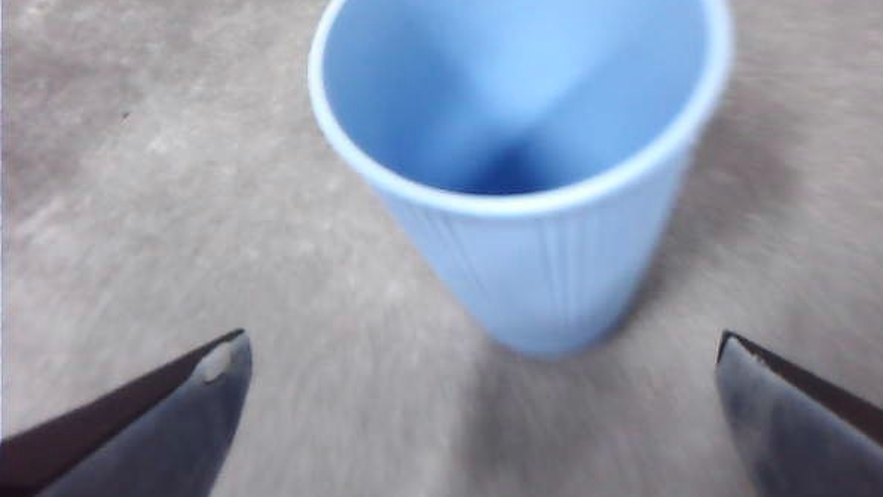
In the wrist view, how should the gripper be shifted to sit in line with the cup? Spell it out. right: one centimetre, up: four centimetres
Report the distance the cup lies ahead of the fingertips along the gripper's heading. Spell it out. seven centimetres
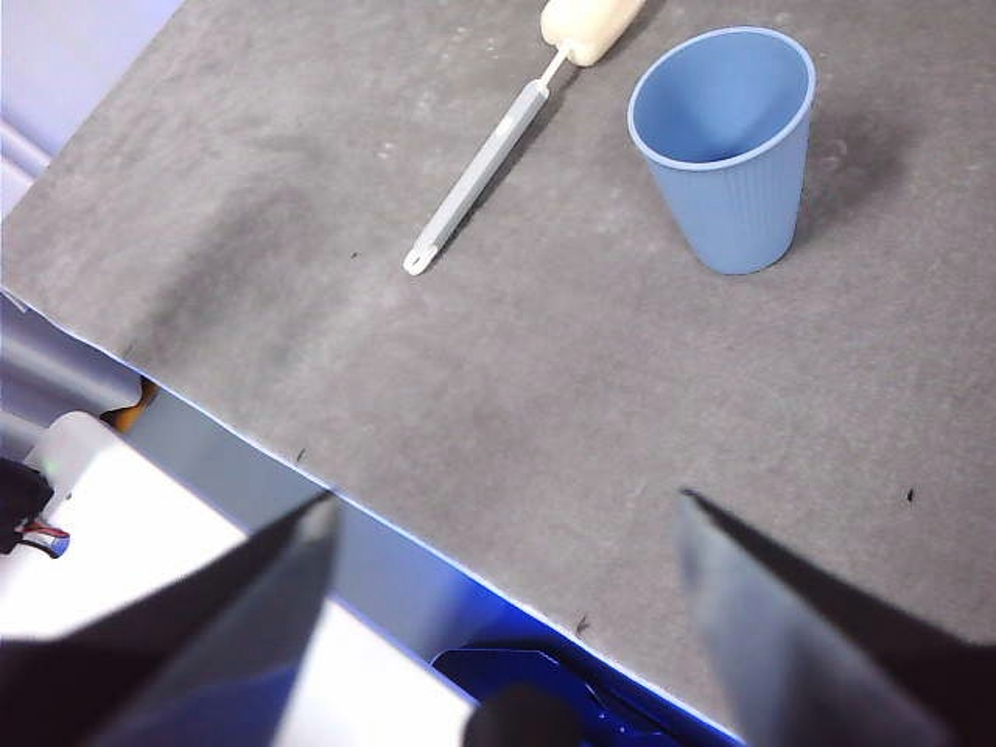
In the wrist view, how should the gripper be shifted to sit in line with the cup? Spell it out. right: eleven centimetres, up: seven centimetres
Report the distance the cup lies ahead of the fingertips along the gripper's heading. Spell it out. twenty-eight centimetres
